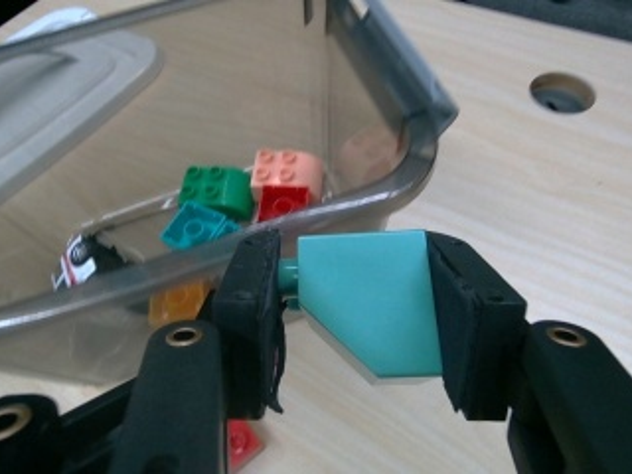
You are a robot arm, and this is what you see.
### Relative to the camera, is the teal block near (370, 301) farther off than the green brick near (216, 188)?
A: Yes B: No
B

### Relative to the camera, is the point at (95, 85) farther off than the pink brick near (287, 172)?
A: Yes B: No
B

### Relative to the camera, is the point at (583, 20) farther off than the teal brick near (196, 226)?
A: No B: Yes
B

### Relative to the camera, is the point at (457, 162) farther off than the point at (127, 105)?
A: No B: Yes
B

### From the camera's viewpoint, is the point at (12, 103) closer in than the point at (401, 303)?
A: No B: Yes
A

